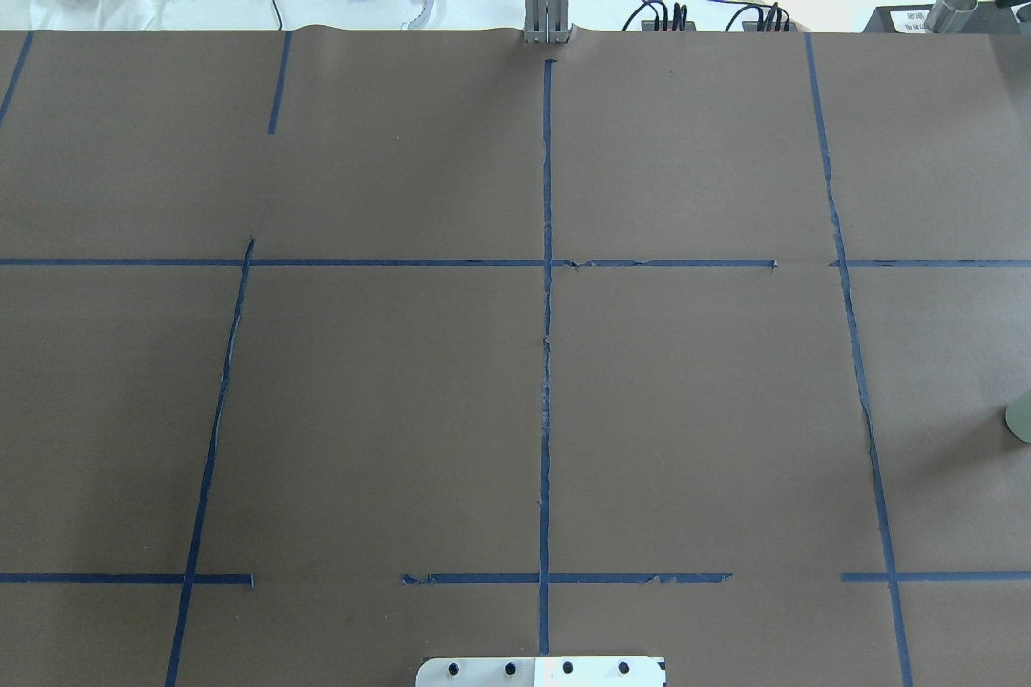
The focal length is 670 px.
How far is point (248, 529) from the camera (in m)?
0.77
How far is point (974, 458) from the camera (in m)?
0.81
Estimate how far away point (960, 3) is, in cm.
107.6
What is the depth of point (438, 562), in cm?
76.3
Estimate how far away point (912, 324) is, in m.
0.87
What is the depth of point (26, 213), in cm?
91.3
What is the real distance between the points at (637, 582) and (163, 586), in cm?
53.2
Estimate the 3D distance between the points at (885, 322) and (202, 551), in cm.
87.8
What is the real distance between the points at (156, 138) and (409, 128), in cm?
36.5
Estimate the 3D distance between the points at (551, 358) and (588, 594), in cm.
28.6
